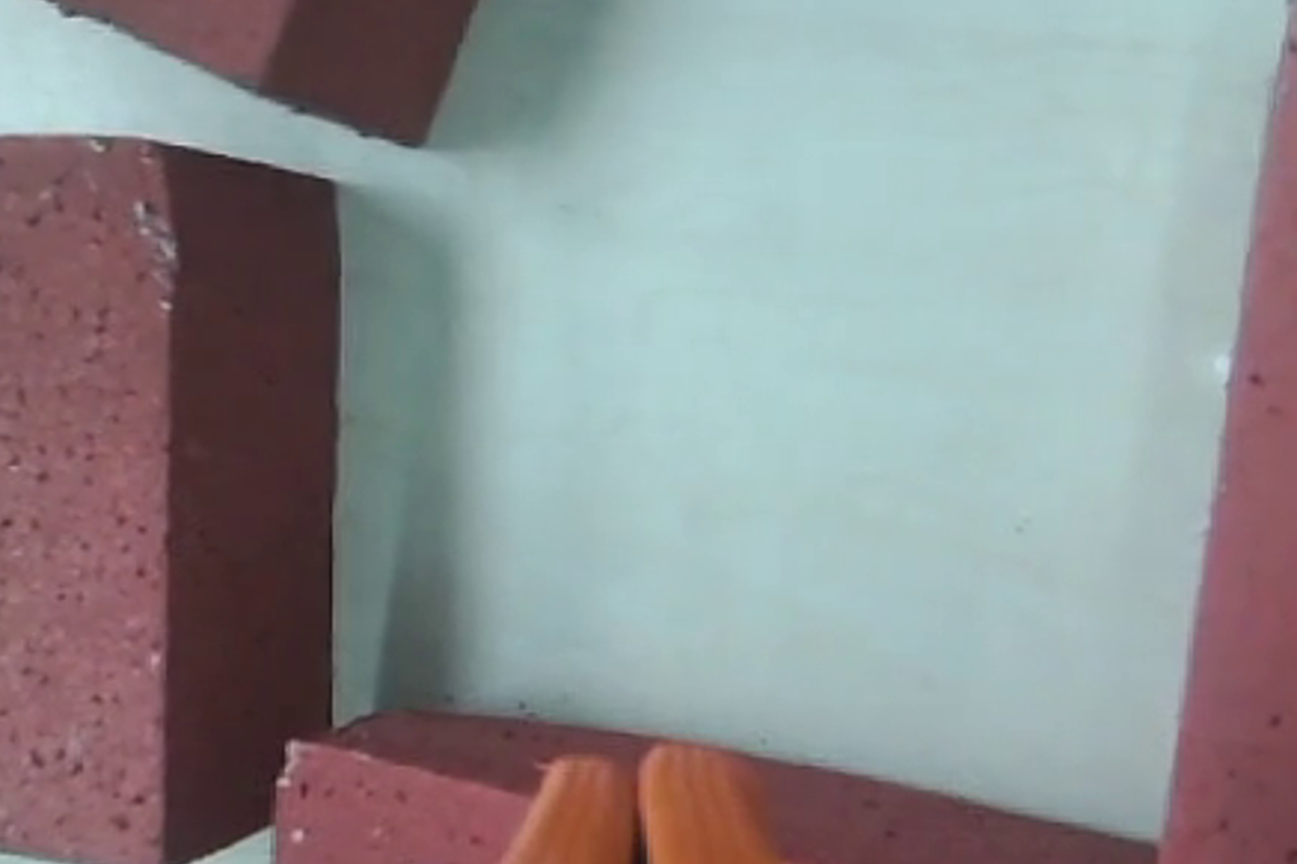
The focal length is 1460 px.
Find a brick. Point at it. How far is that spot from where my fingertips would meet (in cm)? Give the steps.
Where the fingertips would meet: at (644, 863), depth ~ 12.0 cm
Brick: at (19, 375), depth ~ 23.9 cm
Forward = object depth - fingertip depth = 23.9 - 12.0 = 11.9 cm
Right of the fingertips ~ -10.2 cm
Down from the fingertips ~ -4.8 cm
Straight-line distance = sqrt(forward**2 + right**2 + down**2) = sqrt(11.9**2 + (-10.2)**2 + (-4.8)**2) = 16.4 cm
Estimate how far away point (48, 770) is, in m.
0.241
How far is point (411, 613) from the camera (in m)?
0.272
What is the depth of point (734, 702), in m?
0.250
